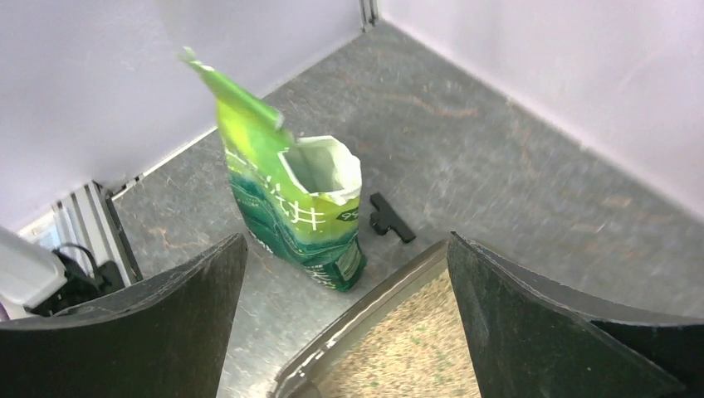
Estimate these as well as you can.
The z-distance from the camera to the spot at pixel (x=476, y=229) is 54 cm.
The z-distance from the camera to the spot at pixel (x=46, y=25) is 53 cm.
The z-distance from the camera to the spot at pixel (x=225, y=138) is 43 cm.
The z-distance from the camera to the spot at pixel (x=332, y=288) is 51 cm.
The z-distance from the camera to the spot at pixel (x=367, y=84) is 73 cm.
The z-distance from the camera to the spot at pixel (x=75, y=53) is 58 cm.
